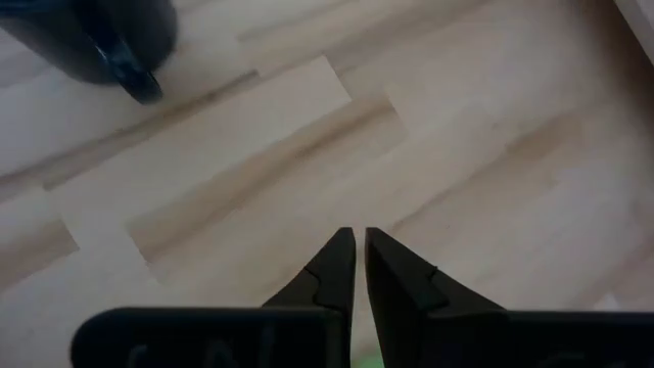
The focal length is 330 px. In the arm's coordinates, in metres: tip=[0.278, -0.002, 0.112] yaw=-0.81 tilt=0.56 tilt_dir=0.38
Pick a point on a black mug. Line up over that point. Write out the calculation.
Black mug: at (92, 41)
Going straight down, the gripper lands at: (303, 244)
Error right in the picture ≈ -0.114 m
Error up in the picture ≈ 0.096 m
Picture right, in the arm's axes = (cos(yaw), sin(yaw)) = (cos(-0.81), sin(-0.81)) = (0.689, -0.724)
Picture up, in the arm's axes = (-sin(yaw), cos(yaw)) = (0.724, 0.689)
Move = error right × picture right + error up × picture up = -0.114 × (0.689, -0.724) + 0.096 × (0.724, 0.689) = (-0.009, 0.149) m
New position = tip + move = (0.278, -0.002) + (-0.009, 0.149) = (0.269, 0.147) m
Distance to move = √((-0.009)² + 0.149²) = 0.149 m
Lined up already (within 0.02 m)? 0.149 ≥ 0.02, so no
